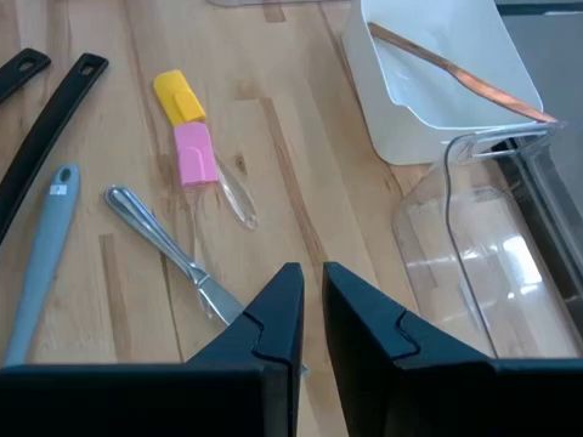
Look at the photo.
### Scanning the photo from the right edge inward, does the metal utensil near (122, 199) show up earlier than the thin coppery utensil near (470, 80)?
No

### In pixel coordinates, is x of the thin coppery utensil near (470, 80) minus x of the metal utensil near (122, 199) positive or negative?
Positive

